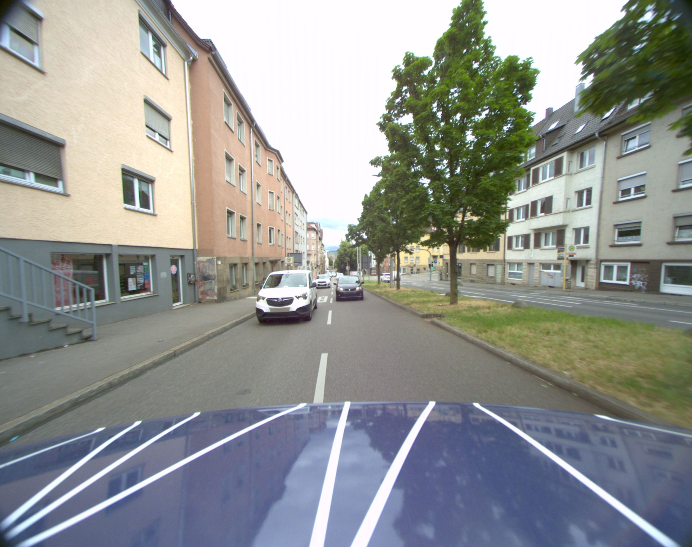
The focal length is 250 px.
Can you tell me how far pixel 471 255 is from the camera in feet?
115

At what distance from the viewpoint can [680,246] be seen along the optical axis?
13811 mm

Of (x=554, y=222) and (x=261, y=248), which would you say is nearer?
(x=261, y=248)

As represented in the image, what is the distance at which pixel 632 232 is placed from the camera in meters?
17.9

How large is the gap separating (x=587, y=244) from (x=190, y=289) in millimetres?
28682

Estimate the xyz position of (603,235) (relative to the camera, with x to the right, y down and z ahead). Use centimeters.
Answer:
(1840, -268, 1786)

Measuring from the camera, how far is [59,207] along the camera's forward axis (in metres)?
6.33

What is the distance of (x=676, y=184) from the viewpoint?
14.1m

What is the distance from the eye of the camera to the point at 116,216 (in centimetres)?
784

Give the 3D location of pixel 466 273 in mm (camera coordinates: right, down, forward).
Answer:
(17632, 79, 36503)

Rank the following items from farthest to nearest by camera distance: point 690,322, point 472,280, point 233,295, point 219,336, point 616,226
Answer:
point 472,280 → point 616,226 → point 233,295 → point 690,322 → point 219,336

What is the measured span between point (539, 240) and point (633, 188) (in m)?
7.75

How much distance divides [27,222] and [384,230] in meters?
15.6

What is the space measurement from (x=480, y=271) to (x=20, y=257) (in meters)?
37.1

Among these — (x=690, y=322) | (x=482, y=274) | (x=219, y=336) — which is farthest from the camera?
(x=482, y=274)

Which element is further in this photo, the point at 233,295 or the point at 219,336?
the point at 233,295

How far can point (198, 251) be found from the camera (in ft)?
39.0

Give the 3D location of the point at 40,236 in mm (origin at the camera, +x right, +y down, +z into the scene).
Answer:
(-7169, -870, 5939)

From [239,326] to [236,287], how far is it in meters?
6.59

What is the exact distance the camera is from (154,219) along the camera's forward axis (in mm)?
9362

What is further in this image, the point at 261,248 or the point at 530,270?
the point at 530,270

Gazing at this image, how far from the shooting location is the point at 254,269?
17.6 metres

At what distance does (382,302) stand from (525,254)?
66.0 feet
